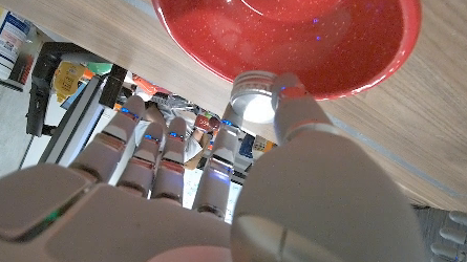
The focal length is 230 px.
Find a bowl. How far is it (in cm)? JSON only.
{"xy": [311, 15], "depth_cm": 19.2}
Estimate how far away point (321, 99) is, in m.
0.201
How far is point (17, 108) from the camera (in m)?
1.473
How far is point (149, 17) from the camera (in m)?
0.280
